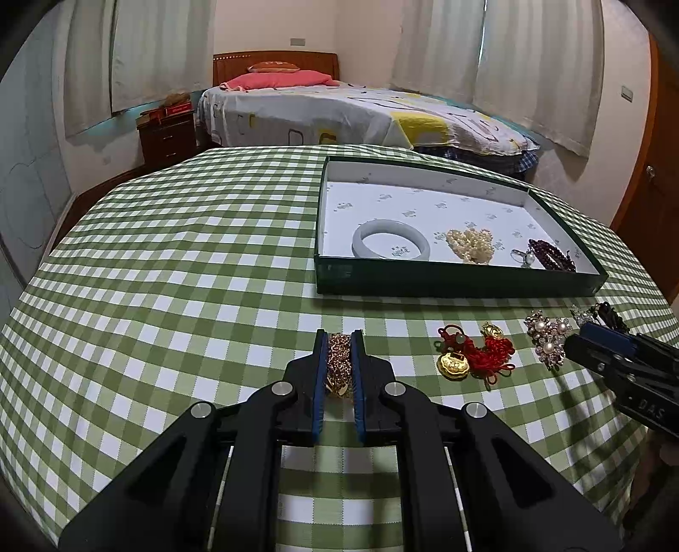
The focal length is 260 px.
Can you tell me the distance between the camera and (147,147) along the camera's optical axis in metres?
1.379

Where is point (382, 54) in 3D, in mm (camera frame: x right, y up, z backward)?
(403, 2033, -1772)

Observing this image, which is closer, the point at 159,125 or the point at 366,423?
the point at 366,423

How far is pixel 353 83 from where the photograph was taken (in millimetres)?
2205

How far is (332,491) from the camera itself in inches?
3.65

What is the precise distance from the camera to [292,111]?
77.2 centimetres

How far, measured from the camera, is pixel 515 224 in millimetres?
297

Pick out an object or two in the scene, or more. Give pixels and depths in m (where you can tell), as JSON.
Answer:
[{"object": "nightstand", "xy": [170, 136], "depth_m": 1.458}, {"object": "green tray", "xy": [446, 280], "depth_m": 0.176}, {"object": "bed", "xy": [361, 115], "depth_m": 0.569}, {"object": "pearl strand", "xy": [471, 246]}, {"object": "white bangle", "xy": [391, 245]}]

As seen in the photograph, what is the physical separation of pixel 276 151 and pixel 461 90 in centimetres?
175.6

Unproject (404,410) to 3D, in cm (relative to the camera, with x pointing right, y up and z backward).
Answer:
(1.8, -3.7, -6.3)

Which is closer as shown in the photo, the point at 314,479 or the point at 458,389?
the point at 314,479

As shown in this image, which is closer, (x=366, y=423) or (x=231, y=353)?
(x=366, y=423)

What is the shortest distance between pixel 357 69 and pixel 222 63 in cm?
134.0

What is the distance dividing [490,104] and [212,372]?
2.015 metres

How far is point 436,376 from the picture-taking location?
0.143m

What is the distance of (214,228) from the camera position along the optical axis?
24.1cm

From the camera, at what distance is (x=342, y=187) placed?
1.046ft

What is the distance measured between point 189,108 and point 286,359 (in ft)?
7.049
